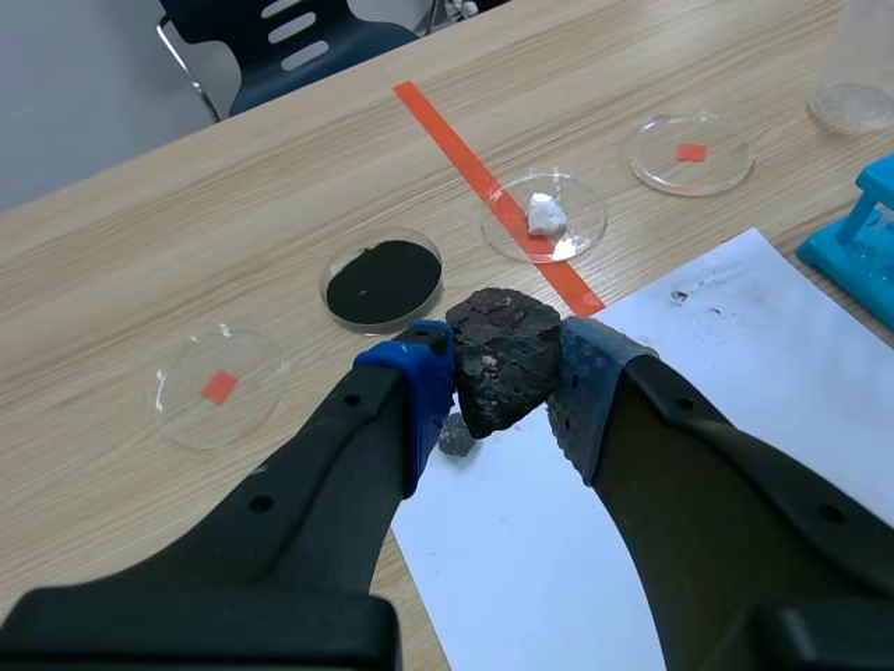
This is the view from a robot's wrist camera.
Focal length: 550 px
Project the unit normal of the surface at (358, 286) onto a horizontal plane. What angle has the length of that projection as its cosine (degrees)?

88 degrees

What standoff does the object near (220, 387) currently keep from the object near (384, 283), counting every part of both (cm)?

8cm

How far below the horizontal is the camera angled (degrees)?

55 degrees

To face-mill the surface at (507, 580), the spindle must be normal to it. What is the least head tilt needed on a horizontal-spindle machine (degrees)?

90 degrees

